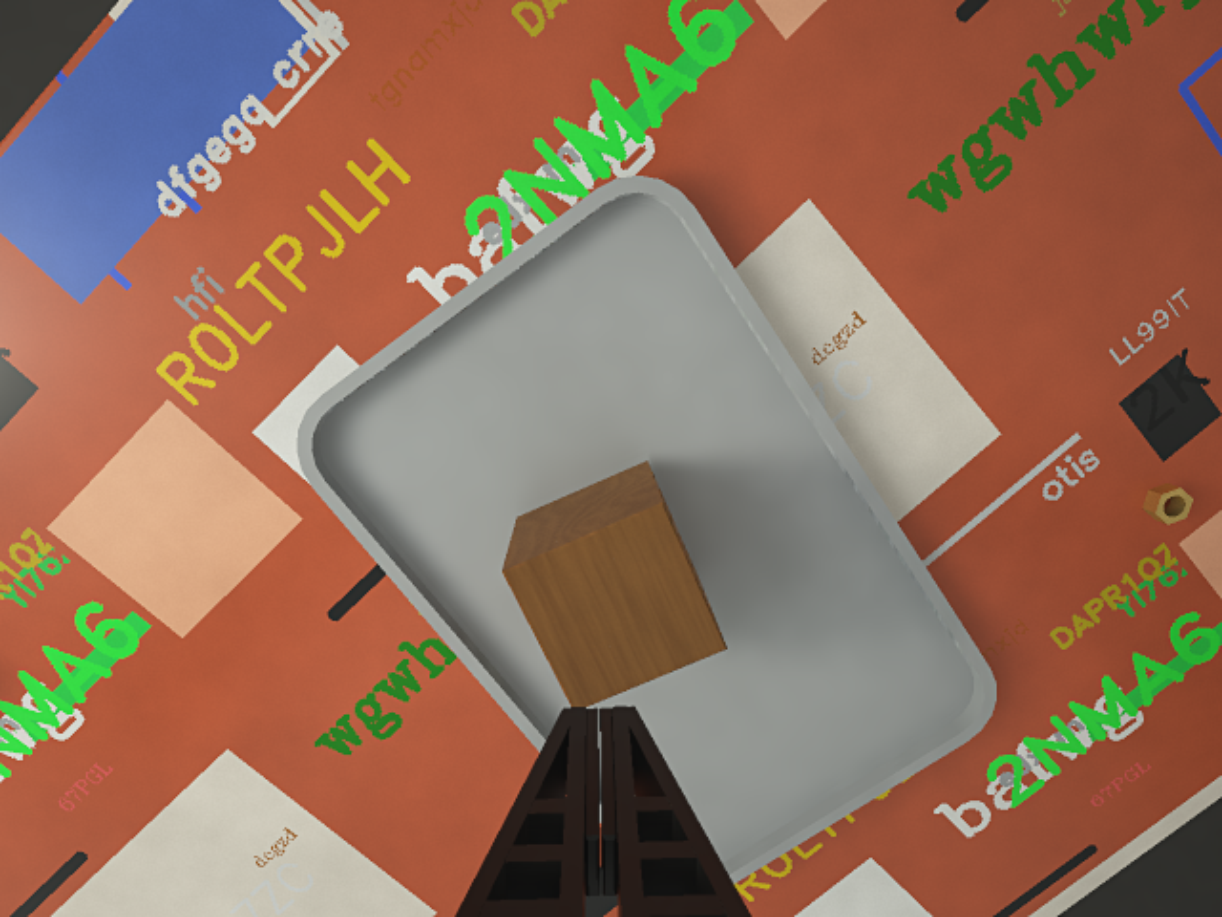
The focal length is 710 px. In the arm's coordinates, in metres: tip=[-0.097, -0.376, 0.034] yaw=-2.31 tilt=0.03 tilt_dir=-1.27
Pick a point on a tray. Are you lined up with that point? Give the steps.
Tray: pixel (737, 474)
Where the gripper would land: (592, 564)
Gap right in the image: about 0.055 m
Gap up in the image: about 0.012 m
Image right, in the arm's axes = (cos(yaw), sin(yaw)) = (cos(-2.31), sin(-2.31)) = (-0.674, -0.739)
Image up, in the arm's axes = (-sin(yaw), cos(yaw)) = (0.739, -0.674)
Move = gap right * image right + gap up * image up = 0.055 * (-0.674, -0.739) + 0.012 * (0.739, -0.674) = (-0.028, -0.049) m
Target = tip + move = (-0.097, -0.376) + (-0.028, -0.049) = (-0.125, -0.425) m
Distance to move = sqrt((-0.028)^2 + (-0.049)^2) = 0.056 m
Lined up (within 0.02 m)? 0.056 >= 0.02, so no
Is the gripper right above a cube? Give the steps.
Cube: pixel (610, 587)
Where the gripper would land: (592, 564)
Gap right in the image: about 0.005 m
Gap up in the image: about -0.007 m
Image right, in the arm's axes = (cos(yaw), sin(yaw)) = (cos(-2.31), sin(-2.31)) = (-0.674, -0.739)
Image up, in the arm's axes = (-sin(yaw), cos(yaw)) = (0.739, -0.674)
Move = gap right * image right + gap up * image up = 0.005 * (-0.674, -0.739) + (-0.007) * (0.739, -0.674) = (-0.009, 0.001) m
Target = tip + move = (-0.097, -0.376) + (-0.009, 0.001) = (-0.106, -0.375) m
Distance to move = sqrt((-0.009)^2 + 0.001^2) = 0.009 m
Lined up (within 0.02 m)? 0.009 < 0.02, so yes
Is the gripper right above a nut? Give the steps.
Nut: pixel (1173, 509)
Where the gripper would land: (592, 564)
Gap right in the image: about 0.223 m
Gap up in the image: about -0.005 m (measured parallel to the ground, though from here the point appears above the landing spot)
Image right, in the arm's axes = (cos(yaw), sin(yaw)) = (cos(-2.31), sin(-2.31)) = (-0.674, -0.739)
Image up, in the arm's axes = (-sin(yaw), cos(yaw)) = (0.739, -0.674)
Move = gap right * image right + gap up * image up = 0.223 * (-0.674, -0.739) + (-0.005) * (0.739, -0.674) = (-0.154, -0.161) m
Target = tip + move = (-0.097, -0.376) + (-0.154, -0.161) = (-0.251, -0.537) m
Distance to move = sqrt((-0.154)^2 + (-0.161)^2) = 0.223 m
Lined up (within 0.02 m)? 0.223 >= 0.02, so no
